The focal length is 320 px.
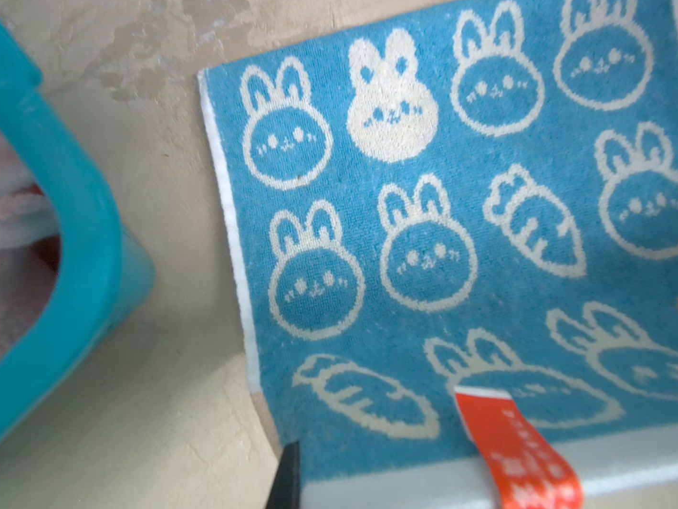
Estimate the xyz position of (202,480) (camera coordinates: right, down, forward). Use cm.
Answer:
(-7.2, 10.9, 16.3)

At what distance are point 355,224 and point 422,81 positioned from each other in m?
0.09

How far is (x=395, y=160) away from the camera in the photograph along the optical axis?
0.18 meters

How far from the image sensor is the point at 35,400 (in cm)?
6.6

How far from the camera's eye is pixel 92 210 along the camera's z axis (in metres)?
0.07

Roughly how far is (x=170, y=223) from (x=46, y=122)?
4.19 inches

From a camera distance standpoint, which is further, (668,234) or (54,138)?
(668,234)

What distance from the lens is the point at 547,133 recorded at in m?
0.19

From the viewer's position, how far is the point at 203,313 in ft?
0.56

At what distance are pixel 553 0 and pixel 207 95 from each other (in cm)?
20.1

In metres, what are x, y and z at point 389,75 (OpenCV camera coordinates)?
(0.027, -0.095, 0.182)

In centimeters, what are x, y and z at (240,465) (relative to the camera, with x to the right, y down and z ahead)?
(-5.2, 10.2, 16.5)

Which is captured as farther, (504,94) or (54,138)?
(504,94)

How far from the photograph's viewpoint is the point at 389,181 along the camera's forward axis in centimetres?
17.8

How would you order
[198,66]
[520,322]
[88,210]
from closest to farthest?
1. [88,210]
2. [520,322]
3. [198,66]

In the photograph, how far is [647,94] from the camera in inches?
7.49

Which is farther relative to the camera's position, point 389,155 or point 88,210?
point 389,155

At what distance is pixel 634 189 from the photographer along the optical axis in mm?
185

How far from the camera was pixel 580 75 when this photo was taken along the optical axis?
190 millimetres

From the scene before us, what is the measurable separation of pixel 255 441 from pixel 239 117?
0.17 m

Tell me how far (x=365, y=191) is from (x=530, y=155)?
9.1cm

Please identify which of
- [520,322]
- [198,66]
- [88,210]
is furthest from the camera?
[198,66]

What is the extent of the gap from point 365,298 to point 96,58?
212 millimetres
